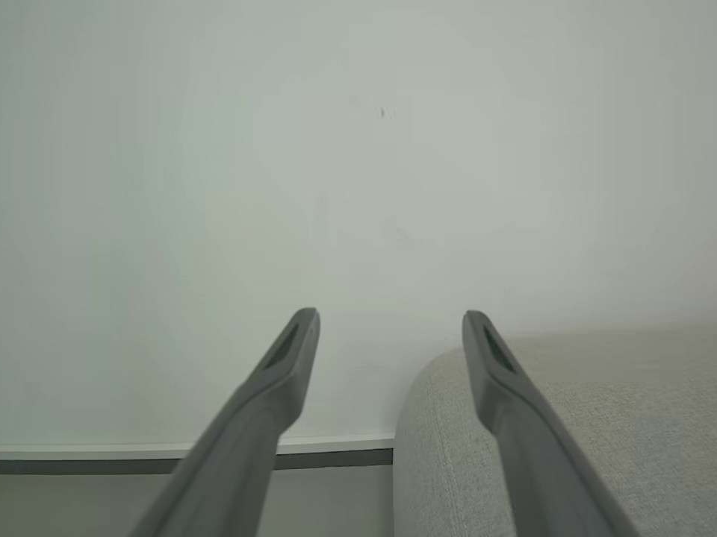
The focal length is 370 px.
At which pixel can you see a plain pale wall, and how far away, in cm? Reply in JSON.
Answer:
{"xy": [367, 186], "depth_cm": 49.7}

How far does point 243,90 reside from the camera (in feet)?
1.533

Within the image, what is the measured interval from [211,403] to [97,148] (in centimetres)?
41.4

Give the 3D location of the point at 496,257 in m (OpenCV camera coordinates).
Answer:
(0.200, -0.017, 0.521)

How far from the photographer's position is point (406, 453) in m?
0.351

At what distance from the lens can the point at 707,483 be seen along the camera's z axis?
194mm

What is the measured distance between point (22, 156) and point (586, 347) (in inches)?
28.70

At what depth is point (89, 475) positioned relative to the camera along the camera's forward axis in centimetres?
68.5

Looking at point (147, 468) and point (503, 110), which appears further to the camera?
point (147, 468)

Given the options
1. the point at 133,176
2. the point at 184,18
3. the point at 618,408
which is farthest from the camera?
the point at 133,176

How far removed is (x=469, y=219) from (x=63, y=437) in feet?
2.645

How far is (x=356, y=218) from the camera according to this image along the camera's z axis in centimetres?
51.2

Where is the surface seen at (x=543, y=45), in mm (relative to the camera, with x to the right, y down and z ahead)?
(218, -266, 426)

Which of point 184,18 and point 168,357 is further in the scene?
point 168,357

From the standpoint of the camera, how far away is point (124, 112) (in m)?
0.482

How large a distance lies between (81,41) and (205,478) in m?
0.579

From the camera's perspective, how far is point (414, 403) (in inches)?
15.45

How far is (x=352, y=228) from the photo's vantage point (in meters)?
0.517
